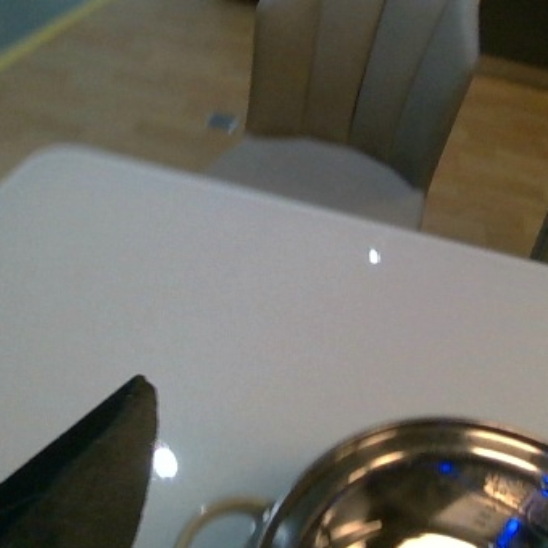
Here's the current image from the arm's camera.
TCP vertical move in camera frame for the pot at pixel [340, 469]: down
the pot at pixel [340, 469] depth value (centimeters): 33.2
